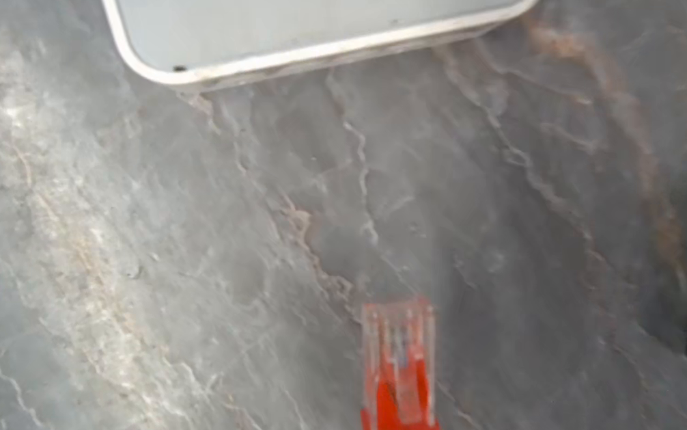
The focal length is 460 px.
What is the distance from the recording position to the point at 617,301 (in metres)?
0.15

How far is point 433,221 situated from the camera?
0.14 m

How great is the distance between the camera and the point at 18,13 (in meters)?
0.12

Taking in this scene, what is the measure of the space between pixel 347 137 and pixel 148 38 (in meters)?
0.06

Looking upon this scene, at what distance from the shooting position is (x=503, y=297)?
14.9 centimetres

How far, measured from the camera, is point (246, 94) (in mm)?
131

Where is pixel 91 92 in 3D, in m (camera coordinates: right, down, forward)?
(-0.063, -0.029, 0.127)

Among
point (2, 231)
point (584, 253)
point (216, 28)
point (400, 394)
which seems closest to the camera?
point (400, 394)

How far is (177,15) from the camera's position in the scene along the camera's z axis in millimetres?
106

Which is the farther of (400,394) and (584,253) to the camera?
(584,253)

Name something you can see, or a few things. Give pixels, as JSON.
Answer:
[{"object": "plug", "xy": [399, 372]}]

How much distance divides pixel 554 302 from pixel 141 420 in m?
0.14

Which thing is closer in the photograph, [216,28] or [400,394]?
[400,394]

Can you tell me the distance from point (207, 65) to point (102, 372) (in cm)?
8.6

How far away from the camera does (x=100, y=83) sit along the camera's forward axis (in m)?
0.13

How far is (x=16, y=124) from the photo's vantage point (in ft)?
0.41

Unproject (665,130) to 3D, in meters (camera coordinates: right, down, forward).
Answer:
(0.112, -0.027, 0.149)
